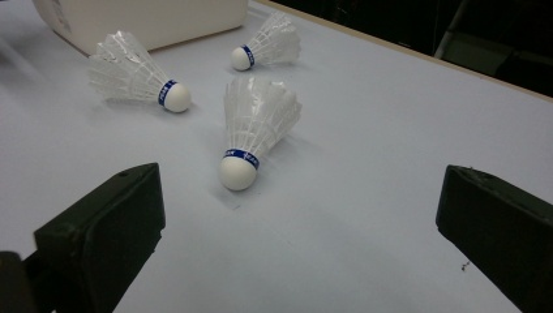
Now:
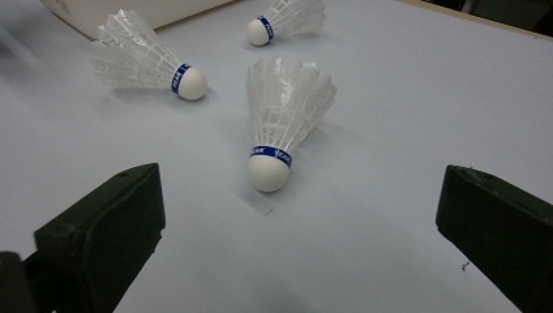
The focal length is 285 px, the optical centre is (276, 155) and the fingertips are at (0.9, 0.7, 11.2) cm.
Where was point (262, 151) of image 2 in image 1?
[233, 154]
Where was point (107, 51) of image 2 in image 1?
[103, 64]
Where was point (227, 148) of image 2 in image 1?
[204, 153]
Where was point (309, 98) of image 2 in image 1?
[276, 111]
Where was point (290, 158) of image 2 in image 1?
[257, 161]
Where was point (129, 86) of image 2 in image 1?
[120, 97]
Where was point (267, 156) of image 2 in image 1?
[237, 157]
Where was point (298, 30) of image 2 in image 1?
[276, 59]
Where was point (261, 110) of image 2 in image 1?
[234, 119]
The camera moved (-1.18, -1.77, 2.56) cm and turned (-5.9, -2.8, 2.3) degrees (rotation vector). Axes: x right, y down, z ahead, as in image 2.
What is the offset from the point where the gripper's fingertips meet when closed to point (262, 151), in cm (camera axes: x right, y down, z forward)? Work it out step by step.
Match in image 1: (233, 154)
Lens distortion: small
Without the rotation = (233, 154) rotated by (5.9, 2.8, -2.3) degrees = (246, 126)
Shift in y = 126 - 151 = -25 px
Pixels from centre = 126 - 155 = -29 px
Depth = (focal length * move down - pixels from centre * move ahead) / shift = (285 * (-1.77) - (-29) * 2.56) / (-25) = (-504.45 - (-74.24)) / (-25) = -430.21 / (-25) = 17.2 cm
Right of the camera = (x - centre x) * depth / focal length = (262 - 276) * 17.2 / 285 = -0.8 cm
Down from the camera = (y - centre y) * depth / focal length = (151 - 155) * 17.2 / 285 = -0.2 cm
Offset = (right, down, depth) - fingertips = (-0.8, -0.2, 17.2) - (0.9, 0.7, 11.2) = (-1.7, -0.9, 6.0) cm
Between the fingers? no
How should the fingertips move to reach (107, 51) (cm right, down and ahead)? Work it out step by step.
Match in image 1: (103, 64)
Lens distortion: small
Without the rotation = (103, 64) rotated by (5.9, 2.8, -2.3) degrees = (111, 41)
Shift in y = 41 - 51 = -10 px
Pixels from centre = 41 - 155 = -114 px
Depth = (focal length * move down - pixels from centre * move ahead) / shift = (285 * (-1.77) - (-114) * 2.56) / (-10) = (-504.45 - (-291.84)) / (-10) = -212.61 / (-10) = 21.3 cm
Right of the camera ~ -12.8 cm
Down from the camera ~ -7.9 cm
Offset = (right, down, depth) - fingertips = (-12.8, -7.9, 21.3) - (0.9, 0.7, 11.2) = (-13.7, -8.6, 10.1) cm
Between the fingers? no
